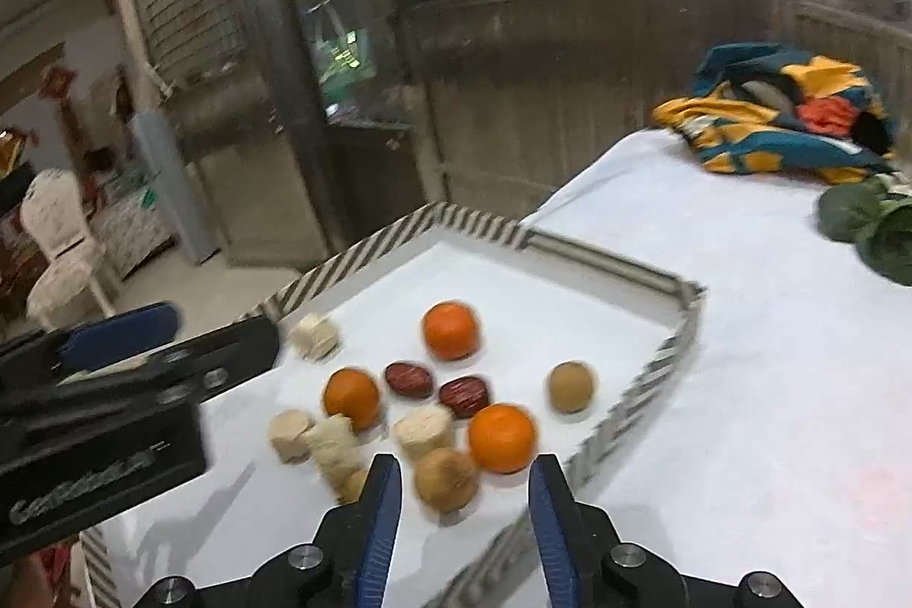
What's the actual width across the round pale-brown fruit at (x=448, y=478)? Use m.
about 0.03 m
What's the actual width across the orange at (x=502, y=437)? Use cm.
about 3 cm
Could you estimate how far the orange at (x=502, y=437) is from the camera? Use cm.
about 19 cm
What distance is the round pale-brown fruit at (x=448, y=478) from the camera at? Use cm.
about 19 cm
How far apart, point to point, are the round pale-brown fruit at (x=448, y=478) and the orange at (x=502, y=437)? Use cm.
about 3 cm
